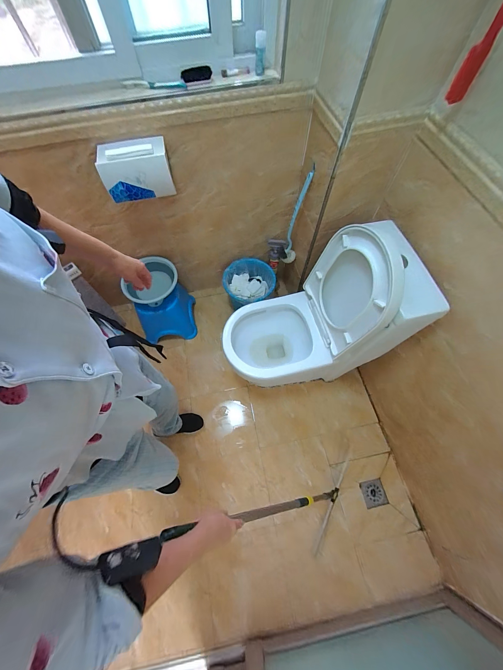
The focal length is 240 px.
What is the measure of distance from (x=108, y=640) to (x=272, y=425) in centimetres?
100.5

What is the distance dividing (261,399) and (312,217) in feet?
2.927

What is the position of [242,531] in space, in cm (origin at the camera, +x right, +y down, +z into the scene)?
(-3.9, 84.4, 106.2)

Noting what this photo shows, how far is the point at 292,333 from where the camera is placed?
3.817ft

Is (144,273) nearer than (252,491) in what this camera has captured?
Yes

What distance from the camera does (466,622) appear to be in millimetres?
827

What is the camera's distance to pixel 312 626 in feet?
3.049

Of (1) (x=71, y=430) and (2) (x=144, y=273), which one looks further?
(2) (x=144, y=273)

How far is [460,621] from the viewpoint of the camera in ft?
2.737

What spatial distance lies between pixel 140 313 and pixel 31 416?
3.724 feet

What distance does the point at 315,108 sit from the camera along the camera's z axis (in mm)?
798

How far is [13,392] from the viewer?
173mm

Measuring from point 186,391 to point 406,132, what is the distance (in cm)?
132.9

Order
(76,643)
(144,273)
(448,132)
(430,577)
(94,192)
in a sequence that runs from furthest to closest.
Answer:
(430,577)
(94,192)
(448,132)
(144,273)
(76,643)

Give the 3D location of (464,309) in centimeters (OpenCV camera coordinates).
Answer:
(61.2, -7.4, 72.4)

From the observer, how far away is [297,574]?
3.215 feet

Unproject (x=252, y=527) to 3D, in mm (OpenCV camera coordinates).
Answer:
(3, 830, 1066)

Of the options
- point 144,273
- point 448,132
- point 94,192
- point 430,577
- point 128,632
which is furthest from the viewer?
point 430,577

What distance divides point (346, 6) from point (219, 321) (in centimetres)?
118.8

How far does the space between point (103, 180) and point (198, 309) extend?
2.773 ft

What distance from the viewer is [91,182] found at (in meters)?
0.852

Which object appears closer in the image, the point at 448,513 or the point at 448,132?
the point at 448,132

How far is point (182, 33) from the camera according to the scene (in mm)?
685
